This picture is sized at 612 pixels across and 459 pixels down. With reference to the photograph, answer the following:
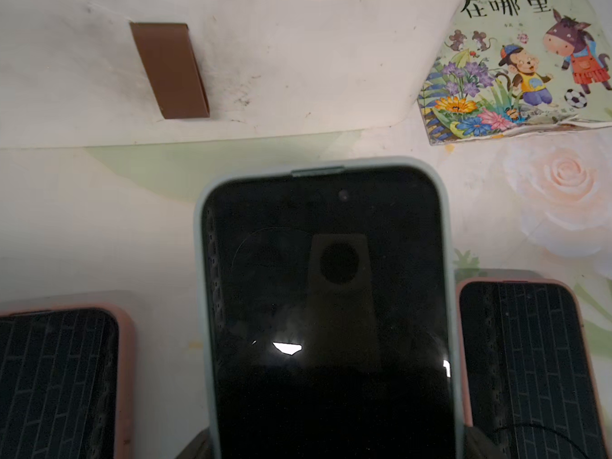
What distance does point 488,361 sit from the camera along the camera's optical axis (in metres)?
0.141

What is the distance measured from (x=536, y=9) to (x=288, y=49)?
234 mm

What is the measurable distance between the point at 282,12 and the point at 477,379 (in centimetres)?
17.6

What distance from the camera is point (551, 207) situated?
0.184 metres

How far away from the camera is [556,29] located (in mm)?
237

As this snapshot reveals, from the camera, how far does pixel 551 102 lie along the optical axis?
0.688ft

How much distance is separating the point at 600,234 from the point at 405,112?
148 mm

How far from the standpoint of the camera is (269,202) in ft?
0.282

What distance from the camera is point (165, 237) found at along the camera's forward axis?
0.163 meters

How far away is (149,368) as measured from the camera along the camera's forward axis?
0.463 feet

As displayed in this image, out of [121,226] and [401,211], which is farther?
[121,226]

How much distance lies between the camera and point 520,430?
13.0cm

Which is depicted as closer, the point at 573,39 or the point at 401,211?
the point at 401,211

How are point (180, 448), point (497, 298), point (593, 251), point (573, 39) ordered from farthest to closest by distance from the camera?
point (573, 39), point (593, 251), point (497, 298), point (180, 448)

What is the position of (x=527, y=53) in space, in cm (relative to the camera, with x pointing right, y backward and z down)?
(16.7, -22.5, -12.3)

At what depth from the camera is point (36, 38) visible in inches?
5.10

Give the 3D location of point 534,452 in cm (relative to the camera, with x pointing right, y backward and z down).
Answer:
(11.1, -12.6, 10.1)

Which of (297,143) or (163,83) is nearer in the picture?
(163,83)

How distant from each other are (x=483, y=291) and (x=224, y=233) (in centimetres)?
13.9

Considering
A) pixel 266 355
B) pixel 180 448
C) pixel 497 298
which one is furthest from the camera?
pixel 497 298

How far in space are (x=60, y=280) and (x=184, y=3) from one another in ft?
0.410

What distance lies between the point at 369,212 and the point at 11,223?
0.176 meters

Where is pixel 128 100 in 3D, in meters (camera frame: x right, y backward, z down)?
(-0.080, -0.156, -0.055)
